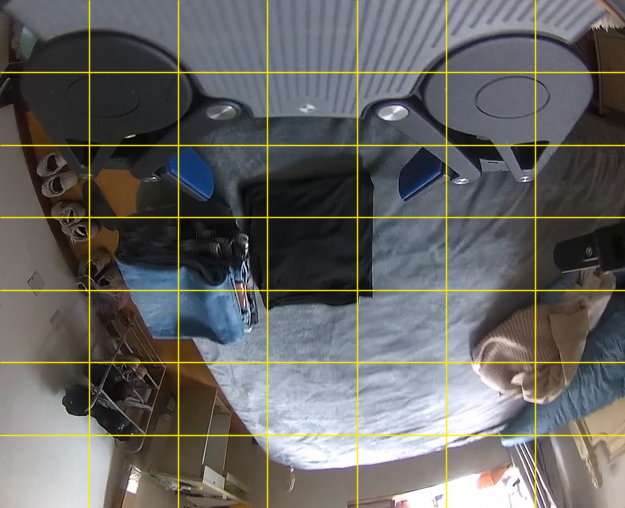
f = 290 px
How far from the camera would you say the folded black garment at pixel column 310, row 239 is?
533 mm
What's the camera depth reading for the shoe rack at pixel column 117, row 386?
1036 mm
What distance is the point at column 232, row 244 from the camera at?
475 mm
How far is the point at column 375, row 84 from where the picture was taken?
49 mm
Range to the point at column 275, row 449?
1159 mm
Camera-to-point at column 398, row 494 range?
1558 mm
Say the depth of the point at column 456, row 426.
1125 mm
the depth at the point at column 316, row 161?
473 mm
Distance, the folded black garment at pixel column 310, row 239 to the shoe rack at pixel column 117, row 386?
1180 mm
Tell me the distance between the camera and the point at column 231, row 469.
1557 mm
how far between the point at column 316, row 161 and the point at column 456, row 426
1380 mm
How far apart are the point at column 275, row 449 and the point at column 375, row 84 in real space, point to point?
1451 mm
